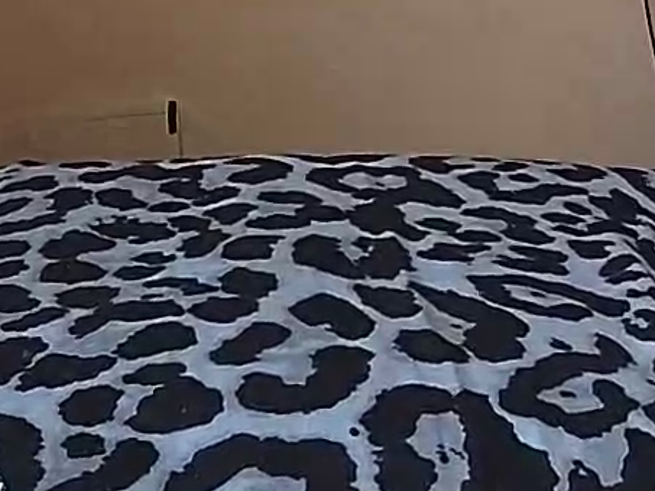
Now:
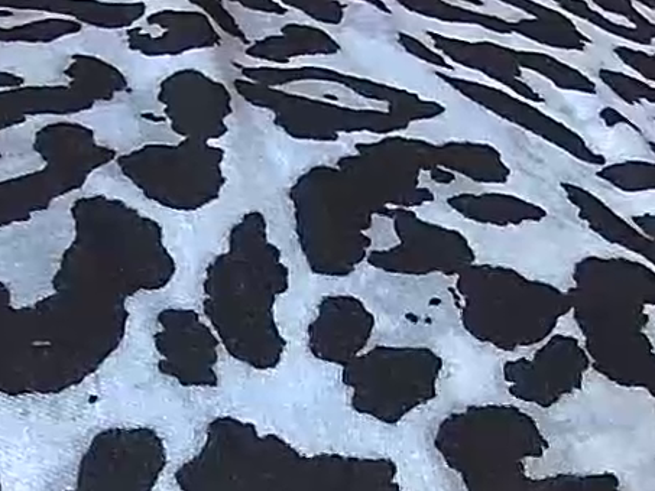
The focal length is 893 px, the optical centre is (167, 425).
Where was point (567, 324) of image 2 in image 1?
out of view
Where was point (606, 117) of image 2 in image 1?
out of view
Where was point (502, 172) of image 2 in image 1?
out of view
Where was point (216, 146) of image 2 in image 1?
out of view
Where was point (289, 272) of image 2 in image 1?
out of view
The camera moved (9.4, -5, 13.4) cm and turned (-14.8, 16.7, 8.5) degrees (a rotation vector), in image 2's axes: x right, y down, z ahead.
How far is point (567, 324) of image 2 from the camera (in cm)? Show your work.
Same point in image 1: out of view, so can't triangulate
Depth ≈ 18.8 cm
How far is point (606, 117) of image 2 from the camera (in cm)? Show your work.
Same point in image 1: out of view, so can't triangulate
Depth ≈ 24.0 cm
